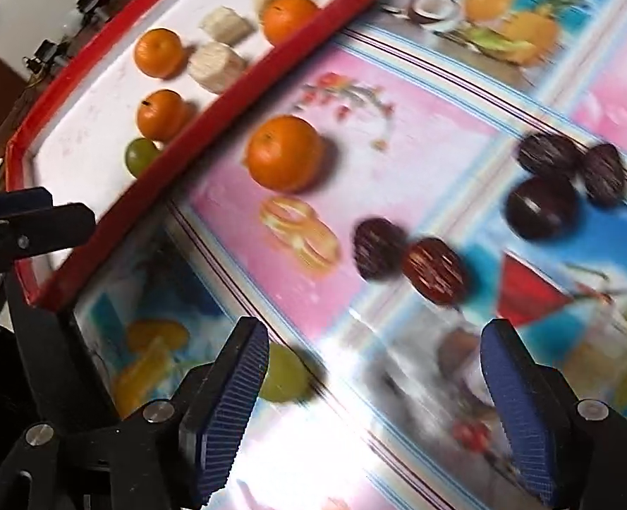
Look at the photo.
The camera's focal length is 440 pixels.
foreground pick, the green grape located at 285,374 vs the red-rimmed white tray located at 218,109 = The green grape.
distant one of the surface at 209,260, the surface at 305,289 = The surface at 209,260.
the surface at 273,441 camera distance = 18 centimeters.
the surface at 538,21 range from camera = 19 centimeters.
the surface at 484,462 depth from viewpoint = 14 centimeters.
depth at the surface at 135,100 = 30 centimeters.
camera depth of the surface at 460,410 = 15 centimeters.
